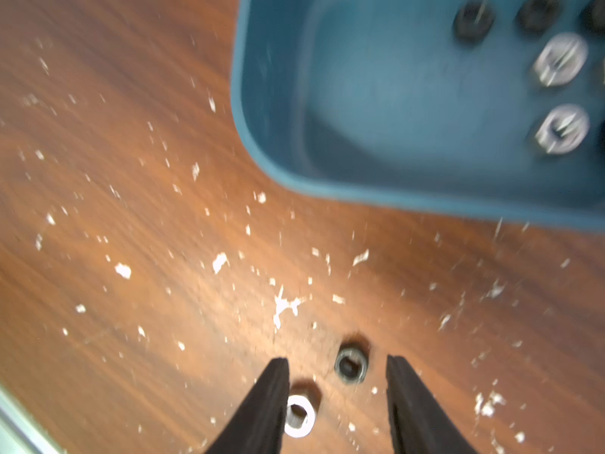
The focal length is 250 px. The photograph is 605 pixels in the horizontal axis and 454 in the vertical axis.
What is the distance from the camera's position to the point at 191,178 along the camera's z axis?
0.212 meters

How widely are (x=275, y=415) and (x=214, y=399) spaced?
0.485ft

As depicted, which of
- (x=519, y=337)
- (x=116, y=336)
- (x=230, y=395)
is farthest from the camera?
(x=116, y=336)

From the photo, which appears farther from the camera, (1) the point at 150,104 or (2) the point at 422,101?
(1) the point at 150,104

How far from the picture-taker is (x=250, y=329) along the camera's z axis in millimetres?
191

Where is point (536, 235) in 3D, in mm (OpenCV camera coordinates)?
(149, 5, 148)

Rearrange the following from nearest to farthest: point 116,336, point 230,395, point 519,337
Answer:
point 519,337 → point 230,395 → point 116,336

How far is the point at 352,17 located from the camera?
7.29 inches

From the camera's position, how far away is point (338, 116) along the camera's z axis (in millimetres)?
183

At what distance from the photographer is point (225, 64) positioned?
21.2 cm

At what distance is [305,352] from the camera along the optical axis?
180 mm

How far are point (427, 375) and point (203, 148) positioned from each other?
22.5 centimetres

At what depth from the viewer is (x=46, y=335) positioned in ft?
0.775

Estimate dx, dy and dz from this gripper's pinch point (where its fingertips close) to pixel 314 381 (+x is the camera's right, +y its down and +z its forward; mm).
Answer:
(-5, 49, 83)

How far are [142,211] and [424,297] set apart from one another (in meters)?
0.226

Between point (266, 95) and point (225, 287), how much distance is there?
0.423ft

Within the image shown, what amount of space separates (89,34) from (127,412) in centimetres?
30.1

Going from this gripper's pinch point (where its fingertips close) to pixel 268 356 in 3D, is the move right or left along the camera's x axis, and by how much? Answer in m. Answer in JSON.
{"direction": "left", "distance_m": 0.038}

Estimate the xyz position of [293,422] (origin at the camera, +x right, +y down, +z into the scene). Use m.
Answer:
(-0.005, 0.120, 0.168)

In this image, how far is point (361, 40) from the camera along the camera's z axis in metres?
0.183

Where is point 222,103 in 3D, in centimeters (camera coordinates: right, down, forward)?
(-6.2, -9.1, 21.0)

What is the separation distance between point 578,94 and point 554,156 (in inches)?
1.59

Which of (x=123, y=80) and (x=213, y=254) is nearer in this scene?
(x=213, y=254)

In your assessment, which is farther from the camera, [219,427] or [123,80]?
[123,80]

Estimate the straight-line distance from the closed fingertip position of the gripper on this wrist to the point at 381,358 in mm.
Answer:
89

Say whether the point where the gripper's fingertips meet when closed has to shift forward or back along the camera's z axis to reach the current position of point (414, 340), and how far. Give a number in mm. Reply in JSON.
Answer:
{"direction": "forward", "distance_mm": 69}

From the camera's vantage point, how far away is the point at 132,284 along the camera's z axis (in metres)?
0.219
